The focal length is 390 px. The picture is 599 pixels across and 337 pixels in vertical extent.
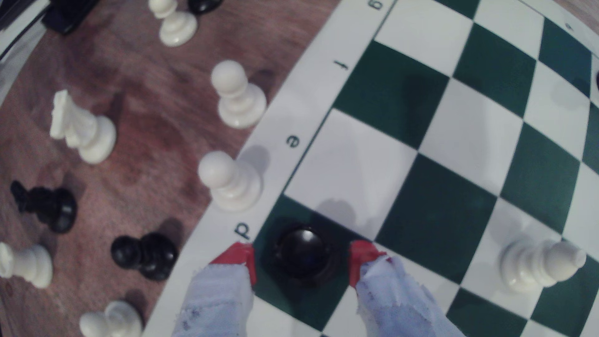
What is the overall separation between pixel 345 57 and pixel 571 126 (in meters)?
0.108

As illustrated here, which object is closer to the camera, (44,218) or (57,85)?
(44,218)

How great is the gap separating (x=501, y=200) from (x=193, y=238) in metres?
0.116

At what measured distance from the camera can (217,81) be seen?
0.387 ft

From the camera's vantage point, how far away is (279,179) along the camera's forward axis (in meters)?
0.138

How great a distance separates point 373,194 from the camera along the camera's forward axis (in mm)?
135

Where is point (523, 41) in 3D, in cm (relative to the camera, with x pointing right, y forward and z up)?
(10.0, 14.7, 6.5)

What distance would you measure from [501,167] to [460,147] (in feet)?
0.063

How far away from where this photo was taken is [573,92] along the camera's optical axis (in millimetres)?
140

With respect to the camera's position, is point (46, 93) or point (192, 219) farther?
point (46, 93)

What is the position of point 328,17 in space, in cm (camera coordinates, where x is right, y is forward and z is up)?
(0.6, 15.3, 6.9)

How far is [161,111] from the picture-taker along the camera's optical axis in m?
0.147

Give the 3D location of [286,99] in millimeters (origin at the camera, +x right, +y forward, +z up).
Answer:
(-11, 145, 29)

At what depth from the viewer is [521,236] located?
127 millimetres

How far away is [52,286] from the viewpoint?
0.427 ft

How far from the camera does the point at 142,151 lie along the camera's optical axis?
14.3 cm

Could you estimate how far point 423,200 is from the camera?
13.3 cm

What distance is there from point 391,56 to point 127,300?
14.5cm

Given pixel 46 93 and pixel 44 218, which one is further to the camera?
pixel 46 93

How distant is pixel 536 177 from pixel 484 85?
0.044 metres

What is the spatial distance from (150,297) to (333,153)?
0.089 metres
